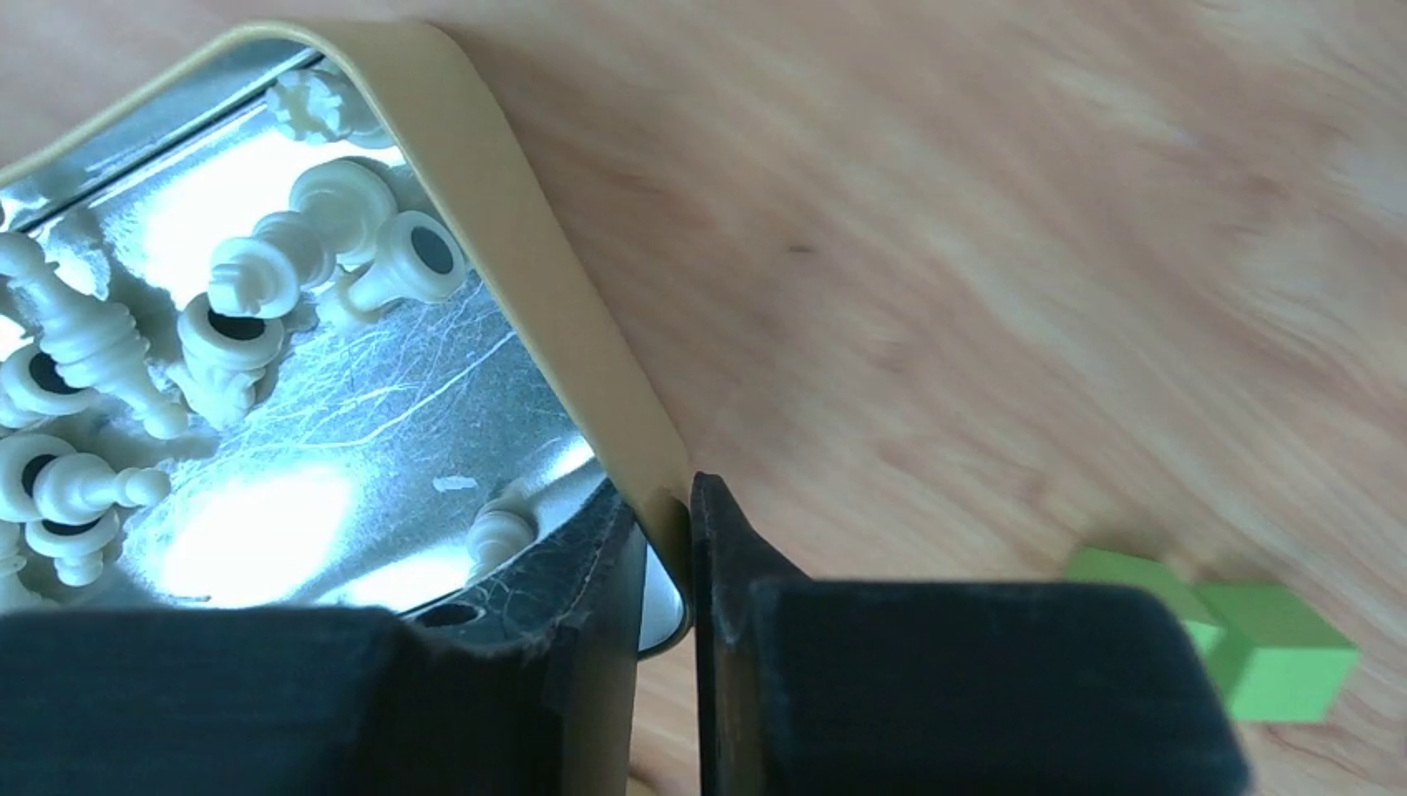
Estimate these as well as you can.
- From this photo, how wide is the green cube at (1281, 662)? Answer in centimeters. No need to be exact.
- Around 4 centimeters.
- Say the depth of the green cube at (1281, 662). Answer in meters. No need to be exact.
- Around 0.17 meters.
